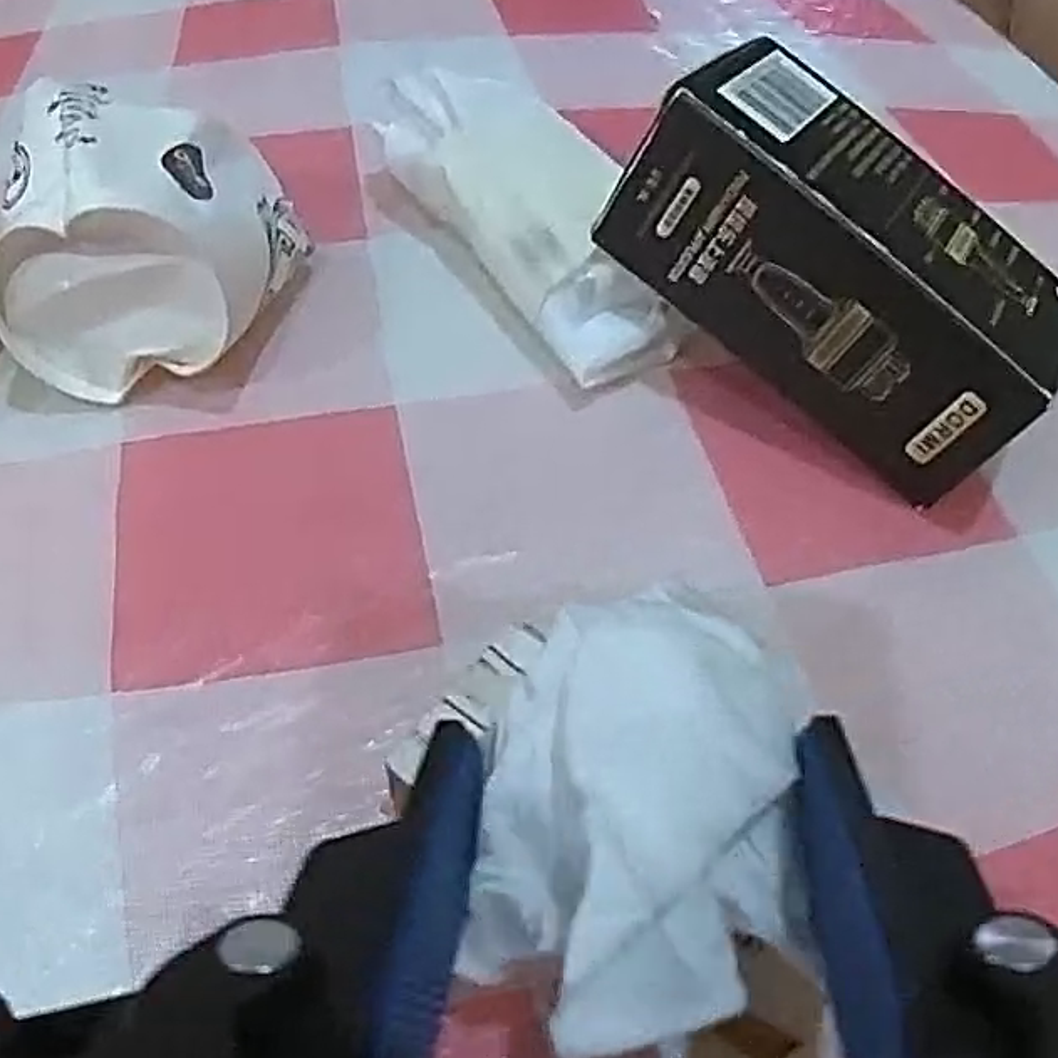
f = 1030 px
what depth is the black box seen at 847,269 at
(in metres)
It's roughly 0.170 metres from the lens.
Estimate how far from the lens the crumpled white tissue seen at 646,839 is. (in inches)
Depth: 4.0 inches.
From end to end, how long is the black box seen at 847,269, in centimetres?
Roughly 8.4 centimetres.
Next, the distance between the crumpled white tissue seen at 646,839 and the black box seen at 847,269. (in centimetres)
Straight line: 10.7 centimetres.
